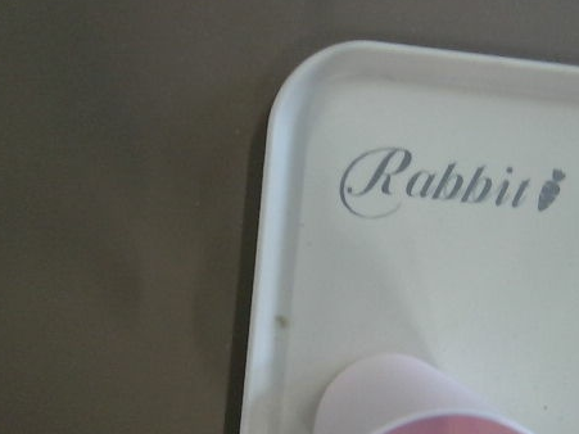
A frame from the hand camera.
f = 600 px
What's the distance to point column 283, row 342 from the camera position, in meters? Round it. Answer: Approximately 0.23 meters
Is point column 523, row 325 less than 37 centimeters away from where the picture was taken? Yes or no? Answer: Yes
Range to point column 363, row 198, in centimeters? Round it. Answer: Approximately 23 centimeters
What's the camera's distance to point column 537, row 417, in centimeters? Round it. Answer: Approximately 24 centimeters
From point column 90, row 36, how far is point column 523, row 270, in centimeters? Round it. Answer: Approximately 19 centimeters
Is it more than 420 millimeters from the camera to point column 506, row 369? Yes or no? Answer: No
